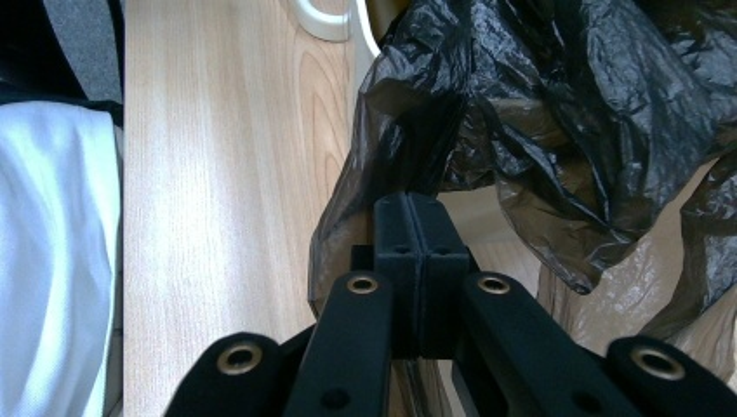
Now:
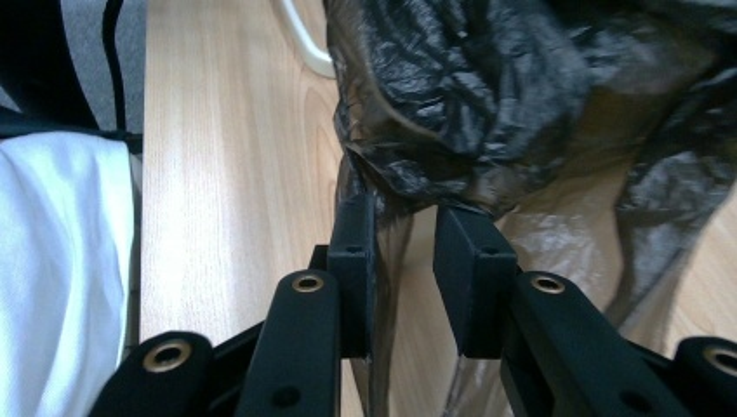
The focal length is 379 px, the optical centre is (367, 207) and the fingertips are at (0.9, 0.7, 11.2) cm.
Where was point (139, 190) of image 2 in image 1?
[123, 163]
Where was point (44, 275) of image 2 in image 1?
[23, 255]
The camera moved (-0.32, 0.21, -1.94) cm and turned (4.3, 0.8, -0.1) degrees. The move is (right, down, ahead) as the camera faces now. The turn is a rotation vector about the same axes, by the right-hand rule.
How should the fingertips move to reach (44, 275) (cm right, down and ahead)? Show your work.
Same point in image 1: (23, 255)
Lens distortion: small
With the camera's turn undone = (23, 255) rotated by (-4.3, -0.8, 0.1) degrees = (9, 284)
Shift in x = 9 − 44 = -35 px
Pixels from centre = 9 − 367 = -358 px
Depth = (focal length × move right − pixels from centre × move ahead) ÷ shift = (379 × (-0.32) − (-358) × (-1.94)) ÷ (-35) = (-121.28 − 694.52) ÷ (-35) = -815.8 ÷ (-35) = 23.3 cm
Right of the camera ≈ -20.1 cm
Down from the camera ≈ 4.2 cm
Offset = (right, down, depth) − fingertips = (-20.1, 4.2, 23.3) − (0.9, 0.7, 11.2) = (-21.0, 3.5, 12.1) cm
Is that point where the fingertips would close? no
